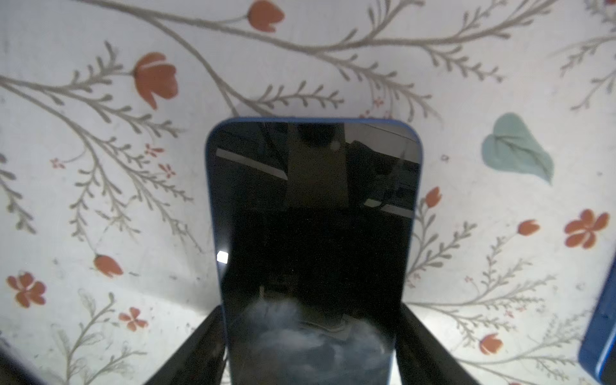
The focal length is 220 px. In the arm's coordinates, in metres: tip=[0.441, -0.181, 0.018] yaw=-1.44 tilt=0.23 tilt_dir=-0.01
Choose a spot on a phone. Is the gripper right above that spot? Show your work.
Phone: pixel (277, 181)
Going straight down, the gripper lands at: (307, 314)
Error right in the image ≈ -0.010 m
Error up in the image ≈ 0.058 m
Image right, in the arm's axes = (cos(yaw), sin(yaw)) = (cos(-1.44), sin(-1.44)) = (0.130, -0.991)
Image up, in the arm's axes = (-sin(yaw), cos(yaw)) = (0.991, 0.130)
Move = error right × image right + error up × image up = -0.010 × (0.130, -0.991) + 0.058 × (0.991, 0.130) = (0.056, 0.017) m
Target = tip + move = (0.441, -0.181) + (0.056, 0.017) = (0.497, -0.164) m
Distance to move = √(0.056² + 0.017²) = 0.059 m
Lined up (within 0.02 m)? 0.059 ≥ 0.02, so no
